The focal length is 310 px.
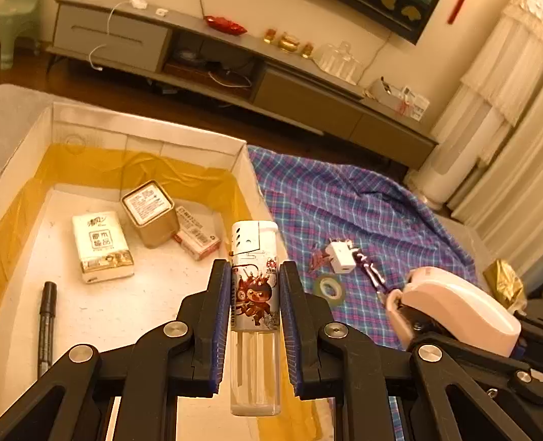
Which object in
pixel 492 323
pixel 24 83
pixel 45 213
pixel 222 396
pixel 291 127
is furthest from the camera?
pixel 291 127

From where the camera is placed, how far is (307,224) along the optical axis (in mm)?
467

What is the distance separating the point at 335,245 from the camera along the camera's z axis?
445 mm

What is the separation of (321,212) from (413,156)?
60.22 inches

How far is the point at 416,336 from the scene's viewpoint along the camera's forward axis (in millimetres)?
106

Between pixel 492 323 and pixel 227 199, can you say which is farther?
pixel 227 199

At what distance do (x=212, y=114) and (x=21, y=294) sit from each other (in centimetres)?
152.0

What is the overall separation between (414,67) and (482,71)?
18.47 inches

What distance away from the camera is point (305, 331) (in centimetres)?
8.3

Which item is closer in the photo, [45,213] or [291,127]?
[45,213]

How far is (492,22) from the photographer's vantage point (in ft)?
4.718

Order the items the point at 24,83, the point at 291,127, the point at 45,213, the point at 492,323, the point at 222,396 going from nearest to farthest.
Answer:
1. the point at 492,323
2. the point at 222,396
3. the point at 45,213
4. the point at 24,83
5. the point at 291,127

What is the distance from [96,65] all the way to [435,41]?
2015mm

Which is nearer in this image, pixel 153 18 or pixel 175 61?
pixel 153 18

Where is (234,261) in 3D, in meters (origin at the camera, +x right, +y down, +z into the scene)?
(-0.015, 0.017, 0.124)

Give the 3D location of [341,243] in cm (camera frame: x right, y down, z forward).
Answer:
(10.4, 3.4, 45.6)

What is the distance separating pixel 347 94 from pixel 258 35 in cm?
60.6

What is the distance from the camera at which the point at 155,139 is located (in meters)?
0.302

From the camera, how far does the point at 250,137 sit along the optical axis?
1568 mm

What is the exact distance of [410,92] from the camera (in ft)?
5.863

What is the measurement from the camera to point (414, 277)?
0.112 meters

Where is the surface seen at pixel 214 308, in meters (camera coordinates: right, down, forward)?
(-0.017, 0.027, 0.091)

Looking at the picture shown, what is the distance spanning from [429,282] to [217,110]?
1.694m
